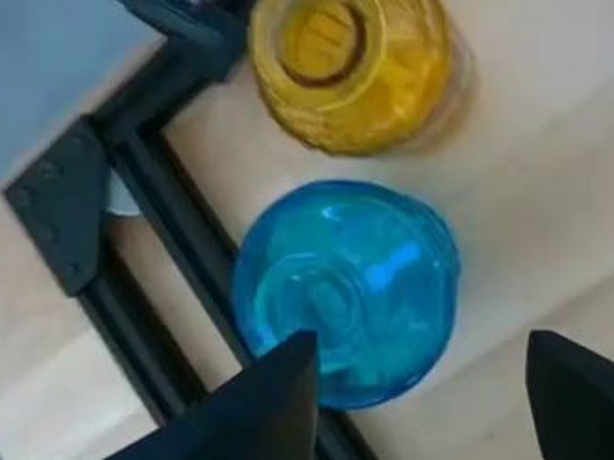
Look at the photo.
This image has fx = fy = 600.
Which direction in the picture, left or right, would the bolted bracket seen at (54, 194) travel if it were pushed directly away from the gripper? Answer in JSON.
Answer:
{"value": "left"}
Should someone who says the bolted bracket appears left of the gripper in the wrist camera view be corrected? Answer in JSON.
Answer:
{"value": "no"}
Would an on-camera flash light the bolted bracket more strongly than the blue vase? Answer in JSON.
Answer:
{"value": "no"}
